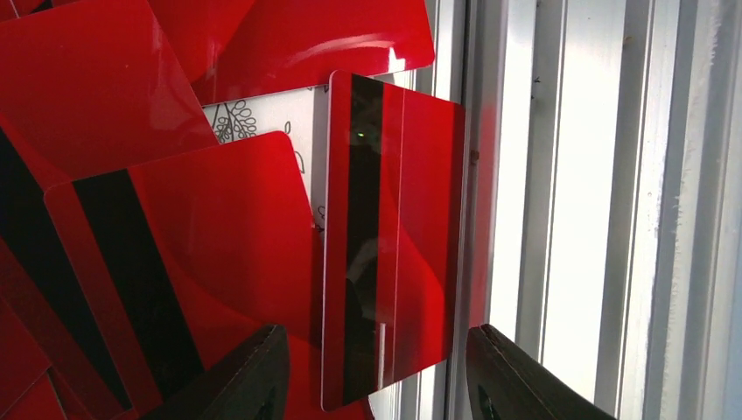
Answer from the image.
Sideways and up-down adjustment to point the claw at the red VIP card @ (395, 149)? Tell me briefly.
Shift it 0.4 centimeters to the right and 4.3 centimeters up.
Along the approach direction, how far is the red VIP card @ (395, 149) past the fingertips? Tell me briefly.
Approximately 2.8 centimeters.
